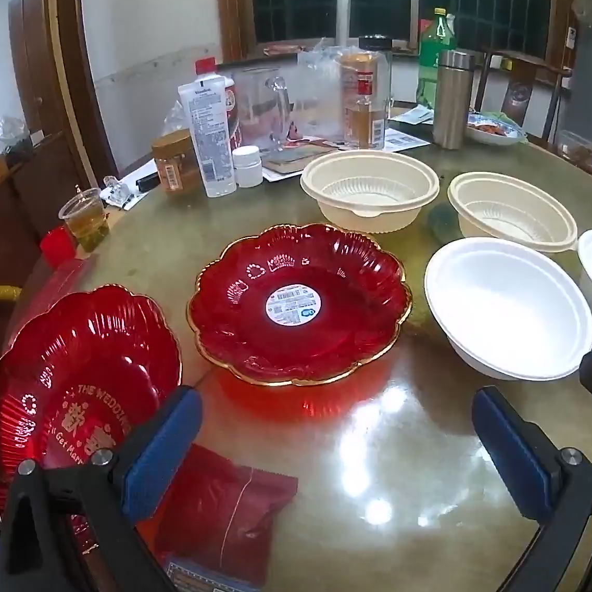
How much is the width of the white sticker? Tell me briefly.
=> 4.6 centimetres, roughly.
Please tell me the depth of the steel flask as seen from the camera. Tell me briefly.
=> 46.3 centimetres.
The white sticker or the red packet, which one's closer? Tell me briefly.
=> The red packet is nearer.
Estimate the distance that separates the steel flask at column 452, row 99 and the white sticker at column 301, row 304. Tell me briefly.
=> Best guess: 46.4 centimetres.
